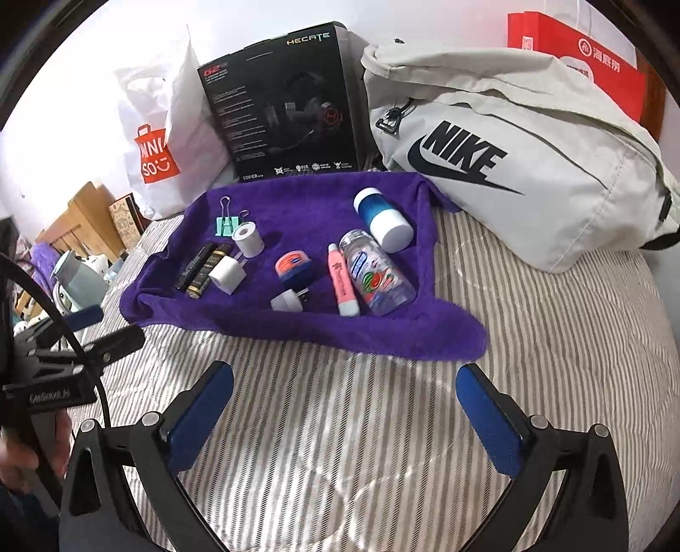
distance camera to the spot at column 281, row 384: 20.0 centimetres
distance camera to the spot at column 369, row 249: 21.8 centimetres
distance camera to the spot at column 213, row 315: 21.3 centimetres
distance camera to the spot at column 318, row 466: 15.7 centimetres
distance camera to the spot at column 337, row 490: 14.3 centimetres
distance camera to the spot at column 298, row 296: 22.4 centimetres
